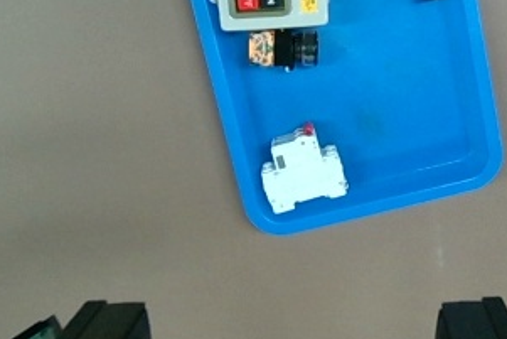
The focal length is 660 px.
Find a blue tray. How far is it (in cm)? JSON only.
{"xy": [400, 93], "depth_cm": 66.7}
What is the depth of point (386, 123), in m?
0.672
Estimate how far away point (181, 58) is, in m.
0.644
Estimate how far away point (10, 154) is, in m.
0.648
